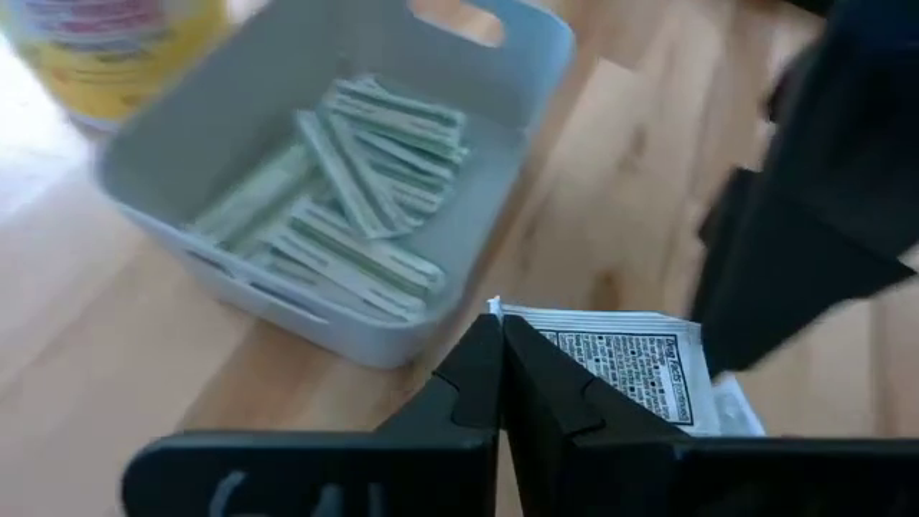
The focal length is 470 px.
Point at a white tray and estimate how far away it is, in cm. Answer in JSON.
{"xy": [187, 148], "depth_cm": 20.3}
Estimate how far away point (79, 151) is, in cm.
25.3
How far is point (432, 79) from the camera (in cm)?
29.3
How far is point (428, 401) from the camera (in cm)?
6.6
